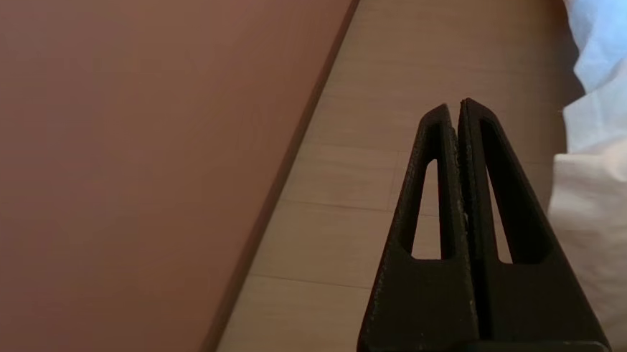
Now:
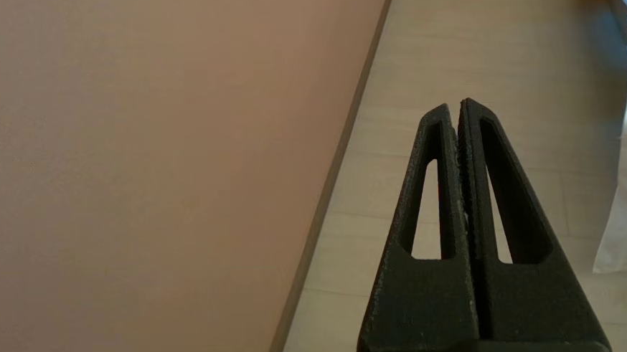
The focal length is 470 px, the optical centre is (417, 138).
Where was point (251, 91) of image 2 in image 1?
[93, 177]
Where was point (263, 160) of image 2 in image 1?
[125, 251]
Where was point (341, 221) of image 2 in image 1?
[262, 287]
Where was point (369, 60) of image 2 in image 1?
[316, 92]
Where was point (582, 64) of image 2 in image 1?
[548, 94]
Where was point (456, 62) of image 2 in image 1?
[412, 93]
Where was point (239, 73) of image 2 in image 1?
[66, 162]
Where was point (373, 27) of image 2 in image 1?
[320, 56]
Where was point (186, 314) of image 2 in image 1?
out of view
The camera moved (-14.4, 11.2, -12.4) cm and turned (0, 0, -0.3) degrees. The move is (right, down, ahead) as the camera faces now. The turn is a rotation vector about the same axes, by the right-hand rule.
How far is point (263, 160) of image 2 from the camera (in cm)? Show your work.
In image 1: (125, 251)
Lens distortion: small
Without the rotation = (125, 251) rotated by (0, 0, 0.3) degrees = (124, 249)
Shift in x = 124 − 263 = -139 px
Pixels from centre = 124 − 417 = -293 px
Depth = (focal length × move right − pixels from centre × move ahead) / shift = (470 × (-14.4) − (-293) × (-12.4)) / (-139) = (-6768 − 3633.2) / (-139) = -10401.2 / (-139) = 74.8 cm
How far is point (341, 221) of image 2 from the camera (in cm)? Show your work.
In image 1: (262, 287)
Lens distortion: small
Without the rotation = (262, 287) rotated by (0, 0, 0.3) degrees = (261, 286)
Shift in x = 261 − 341 = -80 px
Pixels from centre = 261 − 417 = -156 px
Depth = (focal length × move right − pixels from centre × move ahead) / shift = (470 × (-14.4) − (-156) × (-12.4)) / (-80) = (-6768 − 1934.4) / (-80) = -8702.4 / (-80) = 108.8 cm
